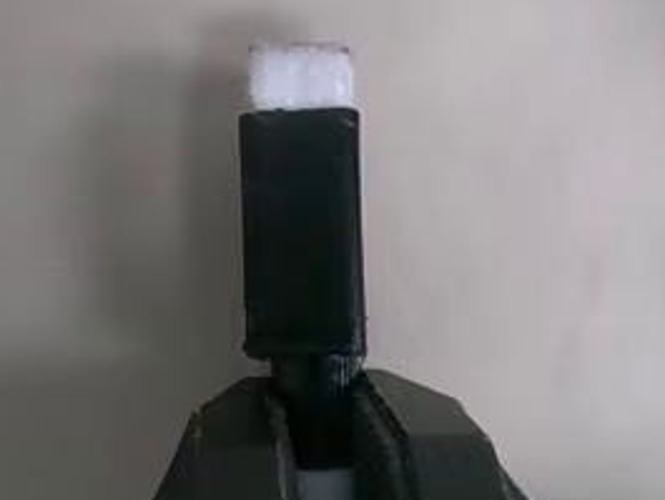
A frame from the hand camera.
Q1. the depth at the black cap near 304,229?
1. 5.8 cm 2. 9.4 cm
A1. 2

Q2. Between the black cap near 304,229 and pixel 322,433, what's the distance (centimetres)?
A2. 1.9 cm

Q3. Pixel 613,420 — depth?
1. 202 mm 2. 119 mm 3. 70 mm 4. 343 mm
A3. 2

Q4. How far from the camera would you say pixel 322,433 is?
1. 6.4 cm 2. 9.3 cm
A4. 2

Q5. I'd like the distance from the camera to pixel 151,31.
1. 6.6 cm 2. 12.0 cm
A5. 2

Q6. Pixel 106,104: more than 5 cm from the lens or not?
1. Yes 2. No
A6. 1

